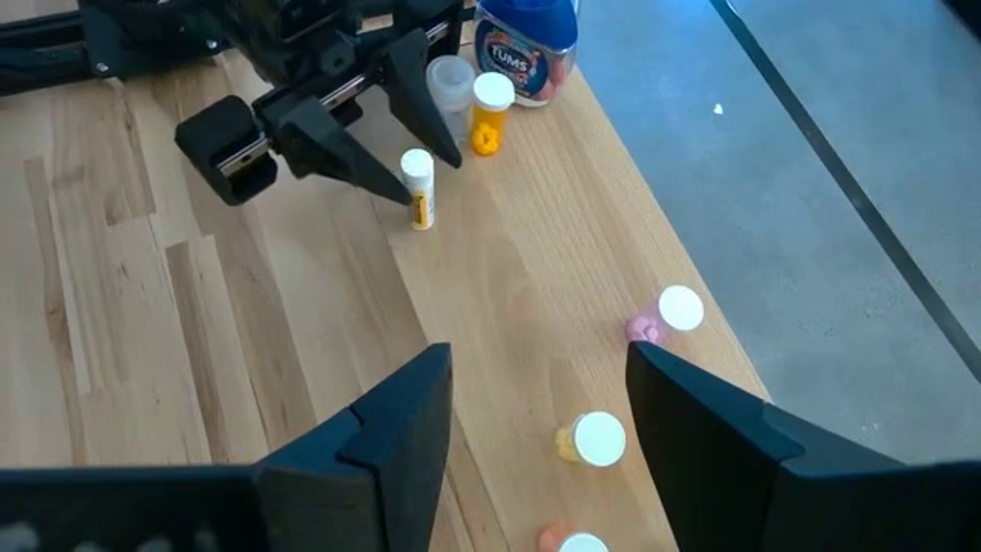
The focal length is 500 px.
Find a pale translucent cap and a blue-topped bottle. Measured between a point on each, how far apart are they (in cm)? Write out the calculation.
Pale translucent cap: pixel (679, 304), depth ≈ 27.9 cm
Blue-topped bottle: pixel (526, 40), depth ≈ 32.9 cm
Gap in the image plane ≈ 19.1 cm
Depth gap = 32.9 - 27.9 = 5.0 cm
Distance = √(gap in the image plane² + depth gap²) = √(19.1² + 5.0²) = 19.7 cm
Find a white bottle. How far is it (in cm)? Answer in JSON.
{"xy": [417, 160], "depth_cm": 28.2}
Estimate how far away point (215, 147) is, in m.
0.256
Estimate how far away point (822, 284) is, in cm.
152.4
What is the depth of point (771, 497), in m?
0.059
